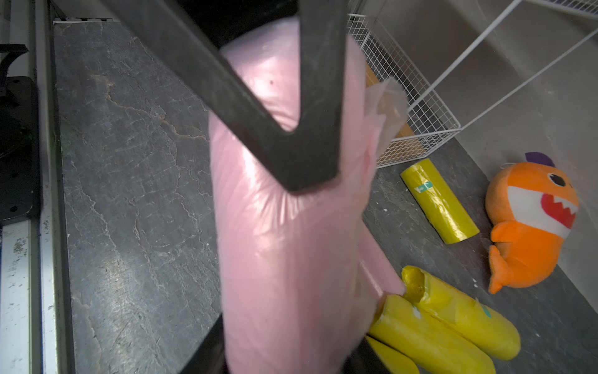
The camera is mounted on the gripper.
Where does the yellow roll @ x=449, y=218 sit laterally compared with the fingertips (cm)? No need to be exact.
Roughly 25 centimeters right.

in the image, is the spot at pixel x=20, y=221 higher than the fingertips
Yes.

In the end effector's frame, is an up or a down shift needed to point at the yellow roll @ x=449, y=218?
It's down in the gripper's frame.

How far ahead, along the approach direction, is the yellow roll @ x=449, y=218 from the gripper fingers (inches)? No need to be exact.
That'd be 8 inches.

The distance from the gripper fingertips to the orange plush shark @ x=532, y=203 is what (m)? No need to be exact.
Looks like 0.45 meters.

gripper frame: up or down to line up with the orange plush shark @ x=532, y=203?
Go down.

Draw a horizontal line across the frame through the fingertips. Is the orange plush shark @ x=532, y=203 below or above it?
The orange plush shark @ x=532, y=203 appears above the fingertips in the frame.

